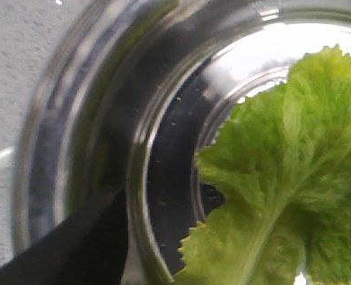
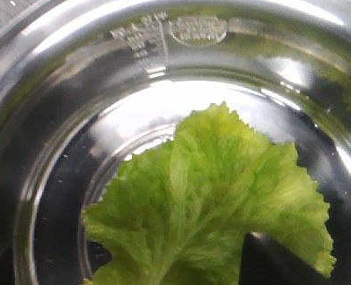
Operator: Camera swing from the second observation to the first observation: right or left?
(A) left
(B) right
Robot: (A) left
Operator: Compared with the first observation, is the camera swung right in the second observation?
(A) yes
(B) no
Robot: (A) yes
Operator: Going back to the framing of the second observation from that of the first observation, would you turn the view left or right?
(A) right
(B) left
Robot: (A) right
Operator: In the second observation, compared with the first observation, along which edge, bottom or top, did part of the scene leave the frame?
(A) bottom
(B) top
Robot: (A) bottom
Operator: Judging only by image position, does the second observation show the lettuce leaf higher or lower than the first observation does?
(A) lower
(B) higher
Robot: (A) lower
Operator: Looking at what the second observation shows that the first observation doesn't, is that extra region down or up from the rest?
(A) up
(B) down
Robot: (A) up
